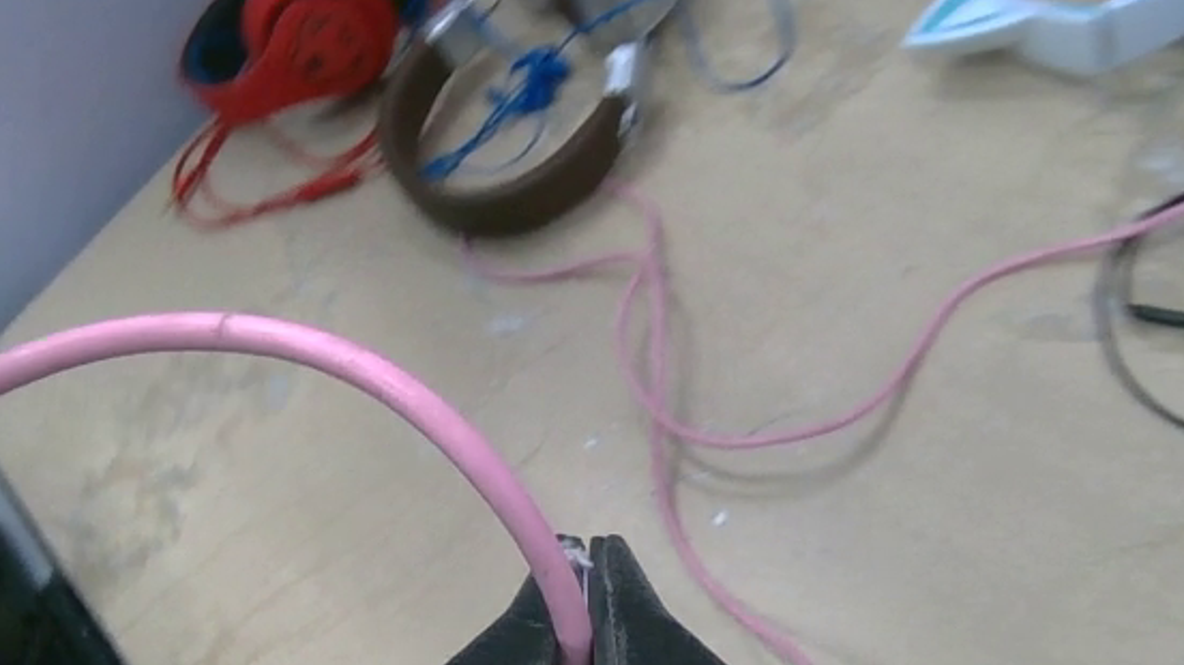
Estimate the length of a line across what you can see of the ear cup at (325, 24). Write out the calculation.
Actual size ≈ 8.6 cm
Endpoints: (246, 36), (394, 14)
Size in pixels = √((394 − 246)² + (36 − 14)²) = 150 px
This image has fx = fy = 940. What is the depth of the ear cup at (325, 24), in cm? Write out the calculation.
Depth = focal length × actual size ÷ size in pixels = 940 × 8.6 ÷ 150 = 53.9 cm
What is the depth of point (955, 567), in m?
0.342
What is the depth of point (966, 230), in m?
0.400
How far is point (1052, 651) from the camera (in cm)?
32.0
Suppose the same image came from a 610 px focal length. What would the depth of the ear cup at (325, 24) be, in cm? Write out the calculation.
Depth = focal length × actual size ÷ size in pixels = 610 × 8.6 ÷ 150 = 35.0 cm
